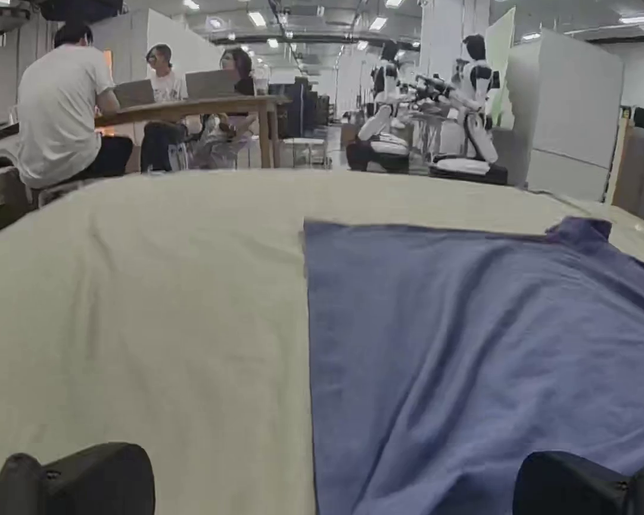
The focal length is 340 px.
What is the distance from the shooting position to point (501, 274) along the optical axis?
0.394 metres

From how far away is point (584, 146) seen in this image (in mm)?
2582

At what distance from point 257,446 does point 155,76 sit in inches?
116.20

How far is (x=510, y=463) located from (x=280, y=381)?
0.534 feet

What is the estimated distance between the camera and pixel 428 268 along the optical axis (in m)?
0.397

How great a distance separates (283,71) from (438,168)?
618.6cm

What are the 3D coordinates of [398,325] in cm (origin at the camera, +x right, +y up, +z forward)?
(6.8, -6.0, 29.2)

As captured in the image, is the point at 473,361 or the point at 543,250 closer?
the point at 473,361

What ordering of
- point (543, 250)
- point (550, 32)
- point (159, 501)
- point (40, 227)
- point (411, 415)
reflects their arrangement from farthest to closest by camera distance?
1. point (550, 32)
2. point (40, 227)
3. point (543, 250)
4. point (411, 415)
5. point (159, 501)

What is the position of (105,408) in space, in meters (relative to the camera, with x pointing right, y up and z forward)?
(-0.154, -0.102, 0.191)

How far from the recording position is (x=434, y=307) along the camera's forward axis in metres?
0.316

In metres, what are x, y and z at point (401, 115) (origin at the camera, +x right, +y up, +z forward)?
(0.929, 1.716, 3.800)

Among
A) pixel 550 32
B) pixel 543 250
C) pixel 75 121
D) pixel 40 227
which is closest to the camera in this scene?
pixel 543 250

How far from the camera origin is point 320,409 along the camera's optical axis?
0.204 m

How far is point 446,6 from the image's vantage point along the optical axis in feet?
15.028

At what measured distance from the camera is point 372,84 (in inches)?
143.02

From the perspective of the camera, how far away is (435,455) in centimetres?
16.9

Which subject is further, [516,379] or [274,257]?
[274,257]

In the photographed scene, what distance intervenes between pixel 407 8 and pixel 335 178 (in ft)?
26.260

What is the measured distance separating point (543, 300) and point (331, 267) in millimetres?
255

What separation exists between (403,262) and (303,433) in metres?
0.270

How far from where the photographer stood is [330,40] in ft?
23.157

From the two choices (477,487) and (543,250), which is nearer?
(477,487)
